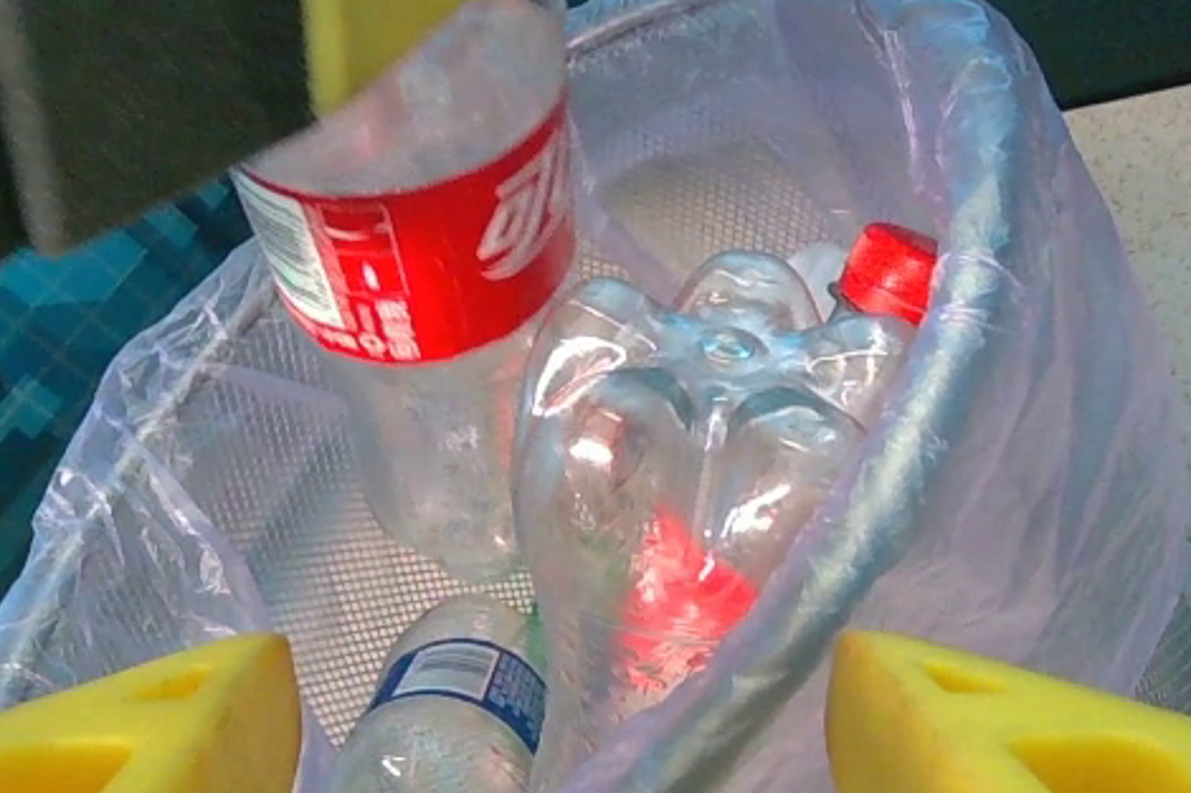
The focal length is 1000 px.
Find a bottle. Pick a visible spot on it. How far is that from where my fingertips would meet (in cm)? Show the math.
Where the fingertips would meet: pixel (560, 685), depth ≈ 9.3 cm
Bottle: pixel (416, 229), depth ≈ 16.2 cm
Forward = object depth - fingertip depth = 16.2 - 9.3 = 6.9 cm
Right of the fingertips ≈ -2.2 cm
Down from the fingertips ≈ -4.9 cm
Total distance = sqrt(forward^2 + right^2 + down^2) = sqrt(6.9^2 + (-2.2)^2 + (-4.9)^2) = 8.7 cm
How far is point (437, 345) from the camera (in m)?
0.18
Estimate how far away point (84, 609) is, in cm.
25.8
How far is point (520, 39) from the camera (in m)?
0.15
